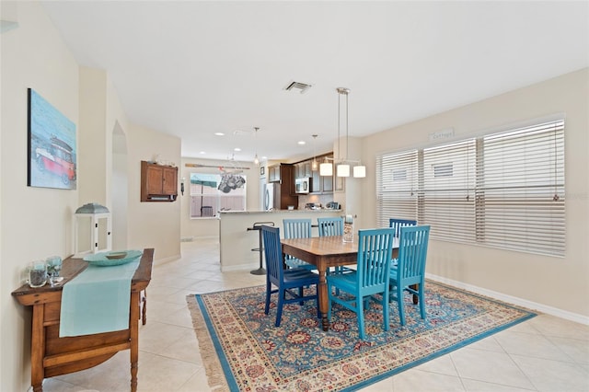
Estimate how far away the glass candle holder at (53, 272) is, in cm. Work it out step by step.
Opposite edges: (54, 256), (56, 284)
Real size ~ 18.2 cm
Size in pixels = sqrt((56 - 54)**2 + (284 - 256)**2) = 28 px
Focal length ~ 280 px
Distance from the camera = focal length * real size / size in pixels = 280 * 18.2 / 28 = 182.0 cm
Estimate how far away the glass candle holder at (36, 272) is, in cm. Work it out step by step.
Opposite edges: (36, 260), (36, 287)
Real size ~ 16.2 cm
Size in pixels = 287 - 260 = 27 px
Distance from the camera = focal length * real size / size in pixels = 280 * 16.2 / 27 = 168.0 cm
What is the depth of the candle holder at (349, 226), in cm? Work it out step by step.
Opposite edges: (349, 214), (348, 242)
Real size ~ 32.5 cm
Size in pixels = sqrt((349 - 348)**2 + (242 - 214)**2) = 28 px
Distance from the camera = focal length * real size / size in pixels = 280 * 32.5 / 28 = 325.0 cm
